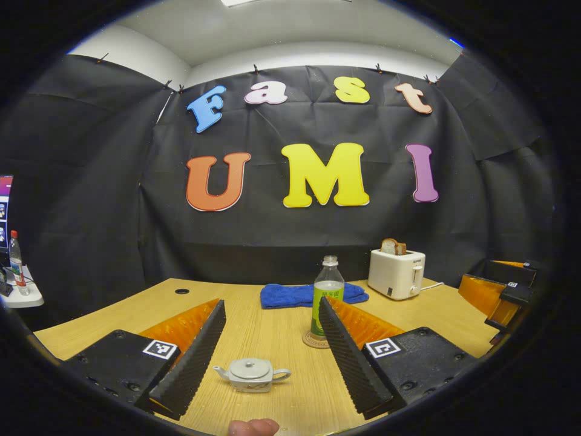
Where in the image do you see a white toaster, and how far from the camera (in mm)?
(396, 272), 476 mm

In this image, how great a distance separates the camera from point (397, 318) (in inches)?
14.54

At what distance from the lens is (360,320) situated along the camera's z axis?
0.328ft

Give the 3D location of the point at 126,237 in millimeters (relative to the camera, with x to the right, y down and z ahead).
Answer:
(-731, 95, 631)

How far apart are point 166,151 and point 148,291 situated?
0.783m

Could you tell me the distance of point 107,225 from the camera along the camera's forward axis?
0.541 meters

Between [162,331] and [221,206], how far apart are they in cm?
73.3

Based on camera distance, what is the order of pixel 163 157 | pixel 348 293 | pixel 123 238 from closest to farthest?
pixel 348 293 < pixel 123 238 < pixel 163 157

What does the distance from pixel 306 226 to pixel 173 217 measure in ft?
1.927

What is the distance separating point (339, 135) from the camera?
780 mm

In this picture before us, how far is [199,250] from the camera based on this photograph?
730mm

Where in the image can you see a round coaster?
[312, 340]

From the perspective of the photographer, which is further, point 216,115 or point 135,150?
point 216,115

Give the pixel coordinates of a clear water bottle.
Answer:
[327,289]

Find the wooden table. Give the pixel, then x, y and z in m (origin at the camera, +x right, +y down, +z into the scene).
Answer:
[272, 326], at (-0.037, 0.286, 0.382)

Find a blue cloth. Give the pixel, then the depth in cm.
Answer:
(301, 295), 53.7 cm

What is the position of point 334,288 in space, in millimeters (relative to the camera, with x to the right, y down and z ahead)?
(77, 135, 305)

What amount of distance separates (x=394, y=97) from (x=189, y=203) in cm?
127.0

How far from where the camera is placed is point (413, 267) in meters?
0.454

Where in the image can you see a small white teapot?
[252,375]

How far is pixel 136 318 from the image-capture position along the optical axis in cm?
29.9

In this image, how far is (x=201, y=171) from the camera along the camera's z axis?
31.52 inches

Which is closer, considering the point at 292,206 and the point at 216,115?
the point at 292,206
